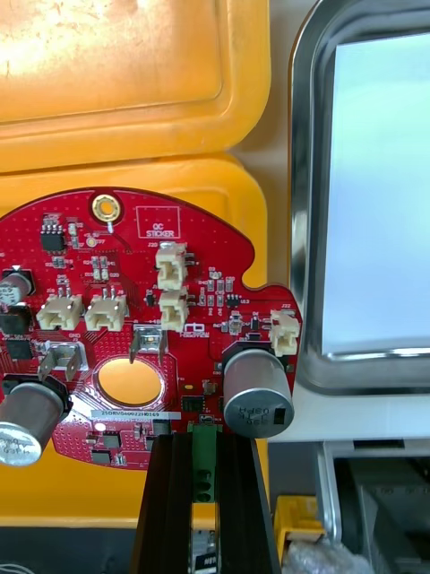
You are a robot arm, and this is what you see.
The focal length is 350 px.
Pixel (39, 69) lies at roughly 0.200 meters from the camera.
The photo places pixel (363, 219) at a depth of 0.230 meters.
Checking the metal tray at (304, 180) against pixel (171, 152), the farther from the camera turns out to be the metal tray at (304, 180).
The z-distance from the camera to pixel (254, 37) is 0.133 meters.
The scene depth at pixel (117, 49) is 0.194 meters.
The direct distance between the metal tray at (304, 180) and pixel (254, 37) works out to 0.083 meters.
